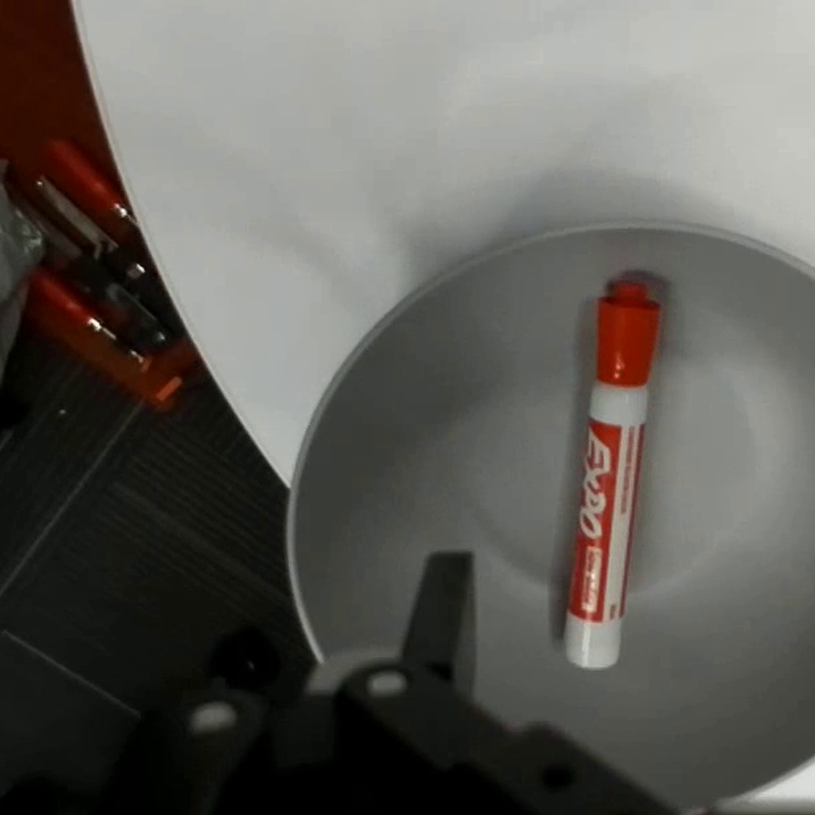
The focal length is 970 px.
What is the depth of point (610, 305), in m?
0.270
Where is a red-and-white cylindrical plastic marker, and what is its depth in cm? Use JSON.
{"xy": [628, 313], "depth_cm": 26.9}
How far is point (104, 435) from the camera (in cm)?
108.2
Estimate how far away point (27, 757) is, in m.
1.235
